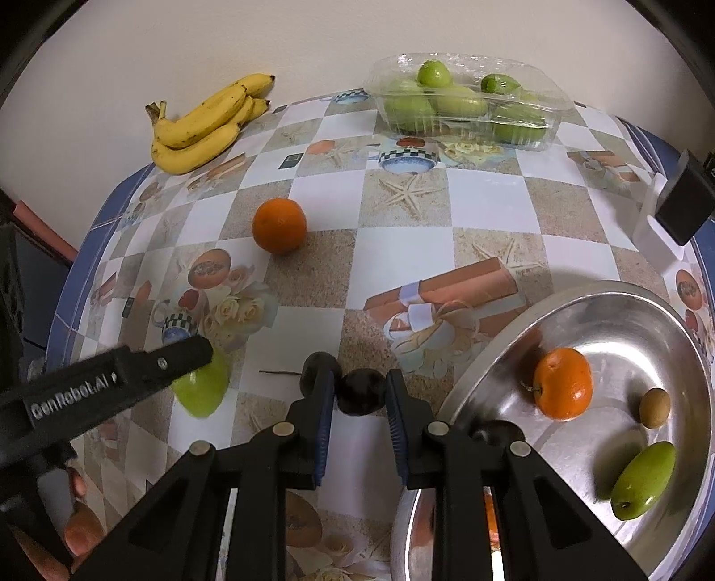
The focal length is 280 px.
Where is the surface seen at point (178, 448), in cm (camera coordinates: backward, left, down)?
(-16.0, 13.9, 11.0)

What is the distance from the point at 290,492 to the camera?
134 millimetres

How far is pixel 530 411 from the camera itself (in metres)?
0.120

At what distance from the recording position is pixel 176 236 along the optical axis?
252 mm

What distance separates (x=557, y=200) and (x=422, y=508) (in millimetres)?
228

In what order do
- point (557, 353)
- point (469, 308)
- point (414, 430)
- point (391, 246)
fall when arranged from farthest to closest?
point (391, 246) → point (469, 308) → point (557, 353) → point (414, 430)

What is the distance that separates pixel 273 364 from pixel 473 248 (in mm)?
150

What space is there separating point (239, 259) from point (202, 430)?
139 mm

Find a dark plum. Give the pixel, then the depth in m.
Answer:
(496, 433), 0.106 m

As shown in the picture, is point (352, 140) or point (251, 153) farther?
point (251, 153)

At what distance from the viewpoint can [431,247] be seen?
17.2cm

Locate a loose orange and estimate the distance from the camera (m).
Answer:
(280,225), 0.172 m

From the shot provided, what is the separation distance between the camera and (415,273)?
0.168 m

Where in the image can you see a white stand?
[658, 240]

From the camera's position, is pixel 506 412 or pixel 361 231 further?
pixel 361 231

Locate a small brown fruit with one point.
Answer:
[654,407]

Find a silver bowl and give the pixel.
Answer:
[626,308]

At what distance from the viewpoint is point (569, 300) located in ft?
0.349

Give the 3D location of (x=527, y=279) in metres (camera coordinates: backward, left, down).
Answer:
(-0.149, -0.108, -0.017)

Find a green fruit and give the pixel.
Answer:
(644, 478)

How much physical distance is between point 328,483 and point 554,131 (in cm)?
32.8

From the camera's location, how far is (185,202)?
275 mm

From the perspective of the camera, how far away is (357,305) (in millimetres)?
170
